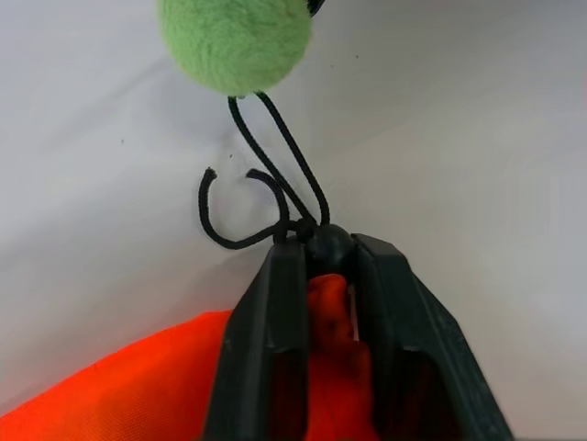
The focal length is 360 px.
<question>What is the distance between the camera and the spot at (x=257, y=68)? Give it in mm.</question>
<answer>82 millimeters.</answer>
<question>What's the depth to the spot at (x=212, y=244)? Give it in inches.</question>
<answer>4.1 inches.</answer>
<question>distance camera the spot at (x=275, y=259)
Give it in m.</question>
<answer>0.080 meters.</answer>
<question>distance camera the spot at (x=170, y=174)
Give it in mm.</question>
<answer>111 millimeters.</answer>
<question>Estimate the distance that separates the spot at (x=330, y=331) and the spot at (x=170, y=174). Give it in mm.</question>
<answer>69 millimeters.</answer>
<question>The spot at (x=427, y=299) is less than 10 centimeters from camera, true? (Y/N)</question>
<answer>Y.</answer>
